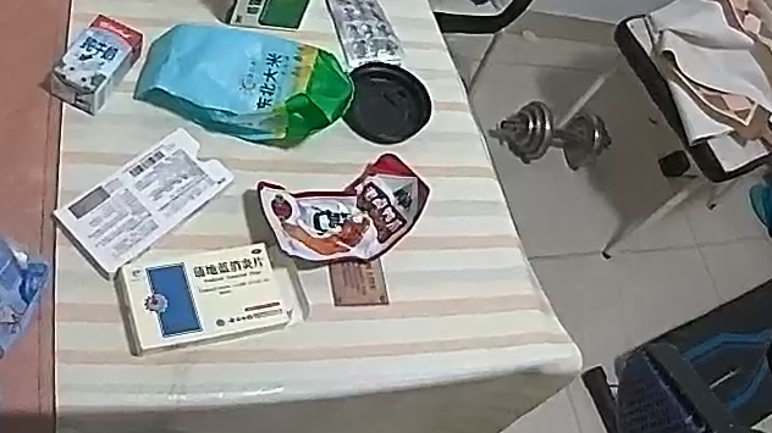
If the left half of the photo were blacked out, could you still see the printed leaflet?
no

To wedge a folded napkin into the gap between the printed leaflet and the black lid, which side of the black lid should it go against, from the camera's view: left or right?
left

